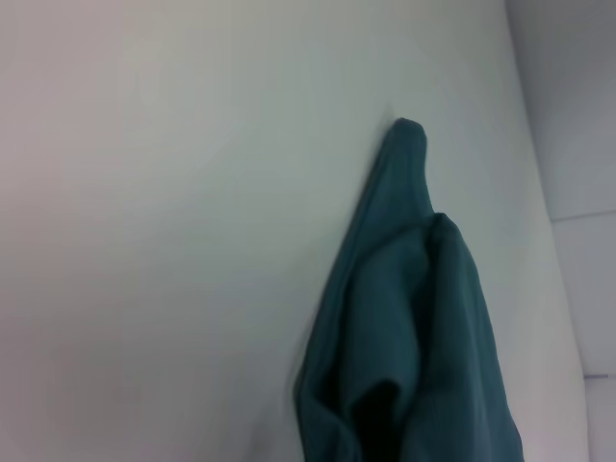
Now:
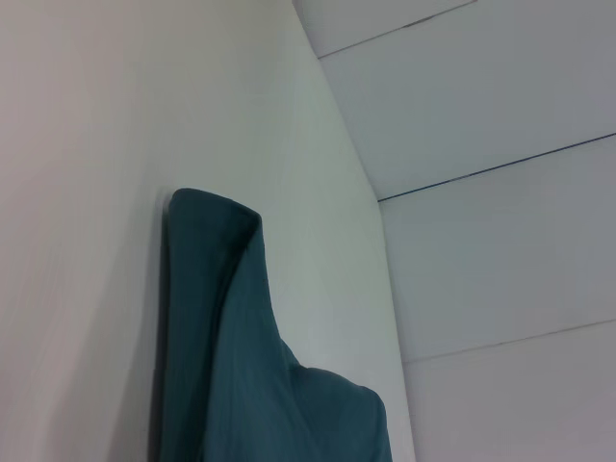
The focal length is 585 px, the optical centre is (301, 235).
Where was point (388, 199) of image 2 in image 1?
[597, 379]
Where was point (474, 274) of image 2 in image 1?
out of view
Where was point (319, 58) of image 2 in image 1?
[551, 220]
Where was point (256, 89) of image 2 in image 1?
[510, 244]
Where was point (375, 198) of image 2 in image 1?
[583, 375]
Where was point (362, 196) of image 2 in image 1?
[573, 370]
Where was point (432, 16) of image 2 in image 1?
out of view
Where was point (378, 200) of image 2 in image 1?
[585, 377]
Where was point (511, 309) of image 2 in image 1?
out of view
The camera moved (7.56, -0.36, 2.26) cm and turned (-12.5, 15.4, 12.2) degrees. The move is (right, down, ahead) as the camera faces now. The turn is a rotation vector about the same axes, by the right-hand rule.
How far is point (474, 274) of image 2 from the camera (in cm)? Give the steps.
Match in image 1: out of view, so can't triangulate
Depth ≈ 108.0 cm
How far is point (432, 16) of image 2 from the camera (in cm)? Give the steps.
Match in image 1: out of view, so can't triangulate
Depth ≈ 94.0 cm
